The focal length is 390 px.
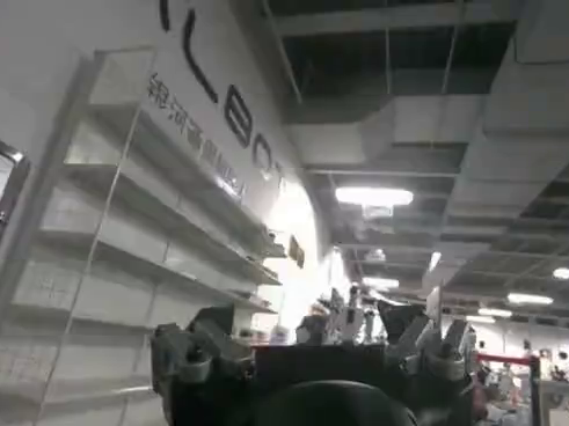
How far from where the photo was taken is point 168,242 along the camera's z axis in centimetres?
268.1

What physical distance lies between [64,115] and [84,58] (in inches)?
12.34

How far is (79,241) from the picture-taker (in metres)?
1.660

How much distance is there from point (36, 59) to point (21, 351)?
123.7 cm

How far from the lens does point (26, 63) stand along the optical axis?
164.5cm

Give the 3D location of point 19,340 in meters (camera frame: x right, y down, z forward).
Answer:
(-1.076, 0.519, 1.551)

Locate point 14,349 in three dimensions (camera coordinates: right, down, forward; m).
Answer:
(-1.086, 0.547, 1.537)

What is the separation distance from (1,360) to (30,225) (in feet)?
1.808

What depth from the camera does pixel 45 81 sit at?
1735 millimetres

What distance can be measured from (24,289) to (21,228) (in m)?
0.259

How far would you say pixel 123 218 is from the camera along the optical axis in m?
2.225

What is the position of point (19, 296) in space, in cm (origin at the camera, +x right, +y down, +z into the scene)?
(-109.3, 34.6, 157.9)

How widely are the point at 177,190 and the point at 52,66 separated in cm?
116.8

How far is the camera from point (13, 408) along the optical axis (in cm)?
143.7

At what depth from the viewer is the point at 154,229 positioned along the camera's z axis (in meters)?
2.521

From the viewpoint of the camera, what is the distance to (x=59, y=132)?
1820 millimetres

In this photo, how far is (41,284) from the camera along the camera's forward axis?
1.670m
